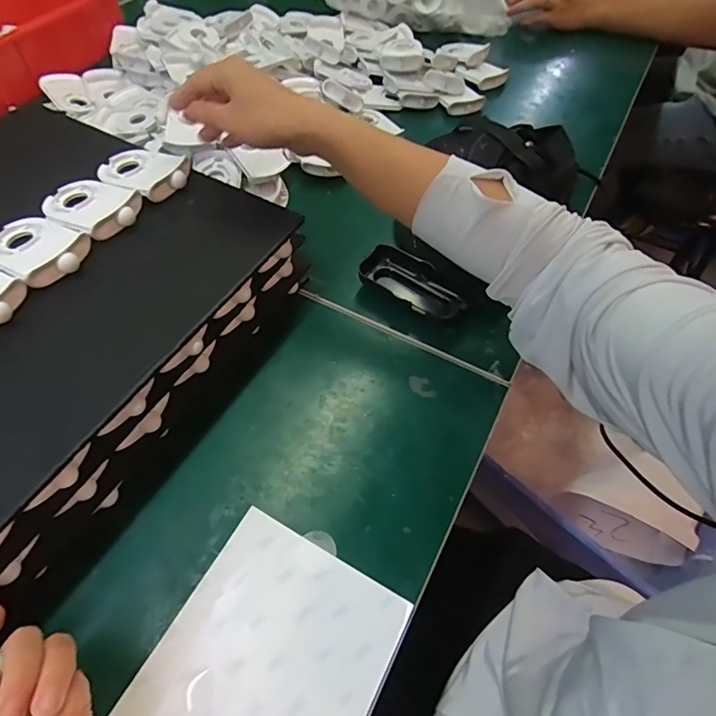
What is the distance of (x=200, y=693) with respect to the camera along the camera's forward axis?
283mm

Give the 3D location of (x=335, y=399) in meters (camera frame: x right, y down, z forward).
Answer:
(-0.020, 0.037, 0.400)

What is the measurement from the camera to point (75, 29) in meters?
0.689

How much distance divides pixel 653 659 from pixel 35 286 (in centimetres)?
45.0

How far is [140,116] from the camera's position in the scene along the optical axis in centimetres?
60.8

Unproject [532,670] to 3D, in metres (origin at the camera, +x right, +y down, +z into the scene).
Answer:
(0.140, 0.250, 0.364)

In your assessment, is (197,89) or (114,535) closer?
(114,535)

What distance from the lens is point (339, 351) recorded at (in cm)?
43.4

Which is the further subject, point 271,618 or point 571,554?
point 571,554

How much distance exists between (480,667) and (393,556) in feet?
0.552

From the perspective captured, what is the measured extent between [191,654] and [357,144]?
1.215 feet

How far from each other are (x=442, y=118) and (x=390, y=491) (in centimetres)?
58.0

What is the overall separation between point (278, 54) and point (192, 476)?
62.2 cm

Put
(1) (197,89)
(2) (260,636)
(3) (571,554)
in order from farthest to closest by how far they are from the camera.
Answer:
1. (3) (571,554)
2. (1) (197,89)
3. (2) (260,636)

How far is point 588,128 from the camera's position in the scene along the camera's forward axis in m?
0.767

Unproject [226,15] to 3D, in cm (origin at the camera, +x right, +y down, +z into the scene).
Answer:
(-21.6, -56.1, 74.6)

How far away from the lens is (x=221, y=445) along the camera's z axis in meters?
0.385

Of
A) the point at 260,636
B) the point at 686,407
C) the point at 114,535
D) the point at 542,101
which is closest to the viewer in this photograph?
the point at 686,407

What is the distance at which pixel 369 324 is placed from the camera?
0.452 m

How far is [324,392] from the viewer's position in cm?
40.4

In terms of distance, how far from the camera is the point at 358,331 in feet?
1.469

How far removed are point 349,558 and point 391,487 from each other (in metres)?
0.062

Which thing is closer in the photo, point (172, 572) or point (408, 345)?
point (172, 572)
